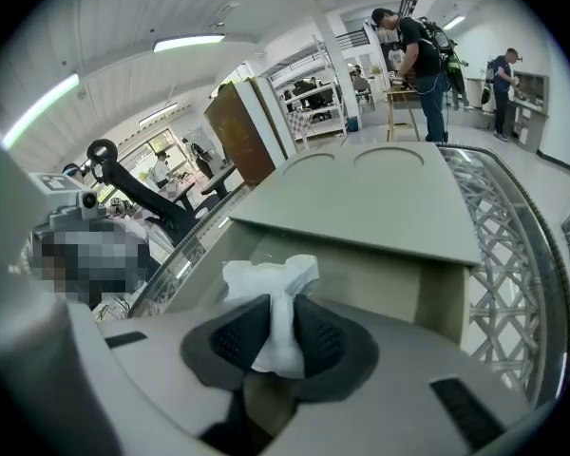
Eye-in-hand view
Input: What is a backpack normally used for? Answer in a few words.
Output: Carrying things on the back
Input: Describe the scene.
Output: A gripper with dark fingertips holds a crumpled white item, perhaps tissue or cloth, in front of an open, pale grey-green box or drawer. Behind it is a bright, white-walled room with several people, some standing at work surfaces. A black robotic arm is on the left, and part of the image there is pixelated.
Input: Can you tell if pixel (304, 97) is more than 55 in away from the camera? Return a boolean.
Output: True
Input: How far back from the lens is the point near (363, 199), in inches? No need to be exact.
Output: 4
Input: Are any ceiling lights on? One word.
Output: Yes
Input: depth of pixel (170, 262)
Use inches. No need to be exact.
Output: 11
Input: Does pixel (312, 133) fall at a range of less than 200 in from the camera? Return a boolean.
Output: True
